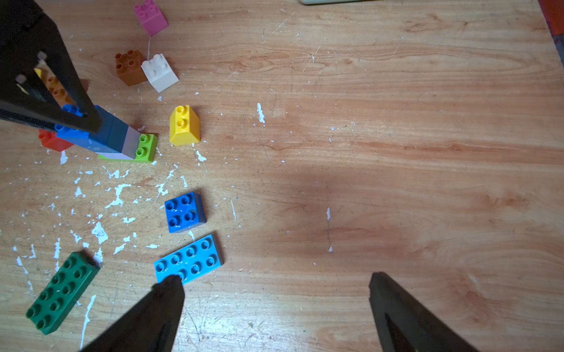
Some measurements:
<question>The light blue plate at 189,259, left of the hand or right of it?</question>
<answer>The light blue plate at 189,259 lies to the gripper's left.</answer>
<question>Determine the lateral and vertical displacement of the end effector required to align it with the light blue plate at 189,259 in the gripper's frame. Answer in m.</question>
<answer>The alignment correction needed for the light blue plate at 189,259 in the gripper frame is 0.090 meters left and 0.077 meters down.</answer>
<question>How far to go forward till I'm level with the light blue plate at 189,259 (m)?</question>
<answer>In the pointing direction, the distance still to close between the jaws and the light blue plate at 189,259 is 0.080 meters.</answer>
